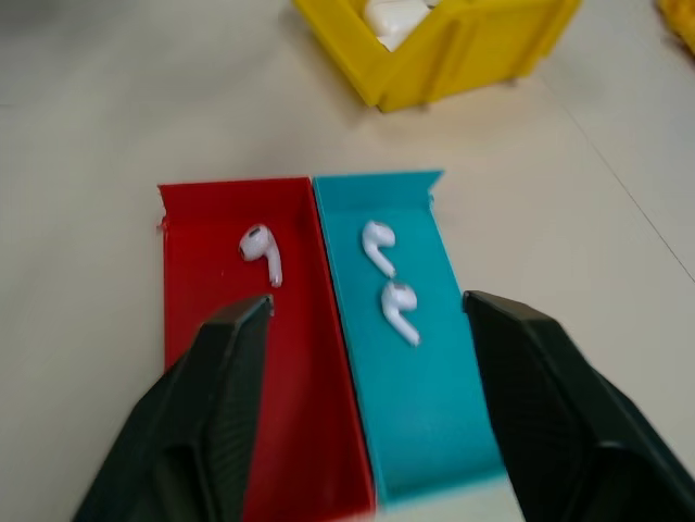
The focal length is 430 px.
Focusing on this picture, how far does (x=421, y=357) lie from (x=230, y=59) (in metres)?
0.245

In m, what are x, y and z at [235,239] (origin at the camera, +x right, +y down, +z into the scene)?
(-0.058, -0.011, 0.233)

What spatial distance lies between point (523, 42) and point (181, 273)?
28.5 cm

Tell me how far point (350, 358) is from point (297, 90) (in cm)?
20.0

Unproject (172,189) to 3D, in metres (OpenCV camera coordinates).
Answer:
(-0.083, -0.034, 0.209)

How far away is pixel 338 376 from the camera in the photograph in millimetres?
195

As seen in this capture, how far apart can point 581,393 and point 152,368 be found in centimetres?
18.9

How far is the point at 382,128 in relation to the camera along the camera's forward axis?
30.2 centimetres

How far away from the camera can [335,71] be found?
12.61 inches

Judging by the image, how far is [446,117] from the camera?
0.318m

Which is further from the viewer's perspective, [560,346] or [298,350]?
[298,350]

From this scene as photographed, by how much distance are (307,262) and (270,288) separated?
2.4cm

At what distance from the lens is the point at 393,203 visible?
0.850 feet

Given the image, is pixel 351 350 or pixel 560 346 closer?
pixel 560 346

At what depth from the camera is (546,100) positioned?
349mm

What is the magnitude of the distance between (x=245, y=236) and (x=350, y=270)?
58 mm

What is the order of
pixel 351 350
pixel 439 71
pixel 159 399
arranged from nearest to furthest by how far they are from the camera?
pixel 159 399, pixel 351 350, pixel 439 71

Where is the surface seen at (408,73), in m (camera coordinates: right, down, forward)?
(0.043, -0.121, 0.277)

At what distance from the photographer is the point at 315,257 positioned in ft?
0.727

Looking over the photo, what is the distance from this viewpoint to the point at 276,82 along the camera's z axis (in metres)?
0.305

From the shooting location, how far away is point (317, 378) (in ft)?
0.658

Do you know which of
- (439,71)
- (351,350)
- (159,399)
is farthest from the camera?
(439,71)

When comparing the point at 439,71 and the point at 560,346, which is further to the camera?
the point at 439,71
